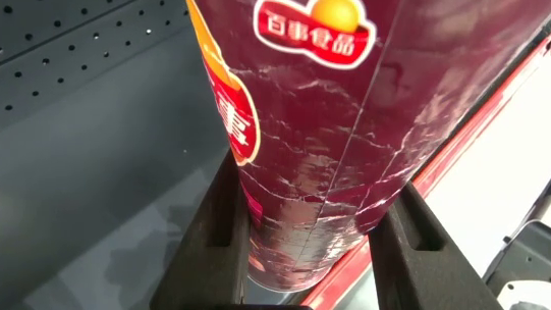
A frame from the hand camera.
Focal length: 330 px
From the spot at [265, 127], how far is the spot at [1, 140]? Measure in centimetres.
Around 35.2 centimetres, point to point.
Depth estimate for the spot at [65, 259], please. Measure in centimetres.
25.7 centimetres.
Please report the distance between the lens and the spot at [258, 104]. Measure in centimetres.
About 5.2 centimetres.
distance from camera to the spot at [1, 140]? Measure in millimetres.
It's 306 millimetres away.
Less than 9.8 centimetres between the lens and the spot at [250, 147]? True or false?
True
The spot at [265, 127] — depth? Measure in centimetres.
It's roughly 5.6 centimetres from the lens.
